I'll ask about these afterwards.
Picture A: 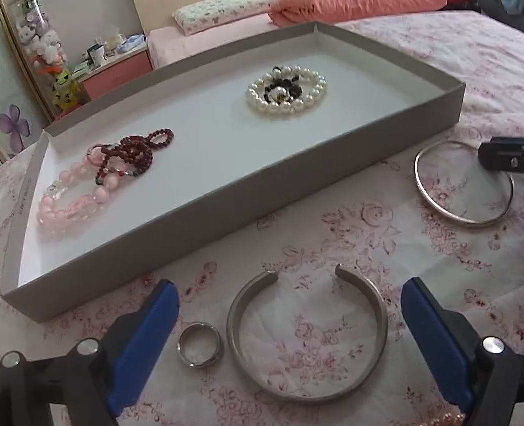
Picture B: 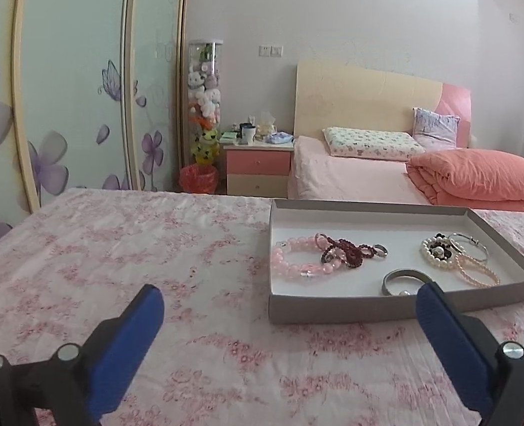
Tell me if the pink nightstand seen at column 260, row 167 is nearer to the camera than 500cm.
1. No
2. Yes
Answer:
2. Yes
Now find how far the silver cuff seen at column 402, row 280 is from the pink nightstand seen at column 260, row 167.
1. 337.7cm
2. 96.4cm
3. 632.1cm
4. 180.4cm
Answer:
4. 180.4cm
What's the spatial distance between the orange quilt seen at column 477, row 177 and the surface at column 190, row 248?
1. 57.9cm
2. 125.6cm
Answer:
2. 125.6cm
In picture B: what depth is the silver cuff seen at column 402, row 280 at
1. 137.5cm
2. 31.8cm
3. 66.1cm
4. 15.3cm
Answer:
2. 31.8cm
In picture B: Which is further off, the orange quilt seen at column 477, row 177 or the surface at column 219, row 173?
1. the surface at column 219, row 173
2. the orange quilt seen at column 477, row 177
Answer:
1. the surface at column 219, row 173
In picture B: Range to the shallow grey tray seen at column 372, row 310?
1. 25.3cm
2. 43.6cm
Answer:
1. 25.3cm
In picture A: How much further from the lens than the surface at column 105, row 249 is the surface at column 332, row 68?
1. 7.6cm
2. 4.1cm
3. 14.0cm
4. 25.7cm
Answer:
3. 14.0cm
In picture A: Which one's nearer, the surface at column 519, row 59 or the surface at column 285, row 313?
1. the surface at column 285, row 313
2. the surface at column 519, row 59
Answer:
1. the surface at column 285, row 313
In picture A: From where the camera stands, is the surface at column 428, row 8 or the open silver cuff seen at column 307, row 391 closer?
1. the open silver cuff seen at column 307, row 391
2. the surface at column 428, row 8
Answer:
1. the open silver cuff seen at column 307, row 391
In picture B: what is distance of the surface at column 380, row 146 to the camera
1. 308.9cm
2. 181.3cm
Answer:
2. 181.3cm
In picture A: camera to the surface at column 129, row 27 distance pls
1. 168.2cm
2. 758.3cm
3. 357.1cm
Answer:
1. 168.2cm
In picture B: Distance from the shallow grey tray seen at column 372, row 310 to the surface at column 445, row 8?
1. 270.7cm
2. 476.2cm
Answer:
1. 270.7cm
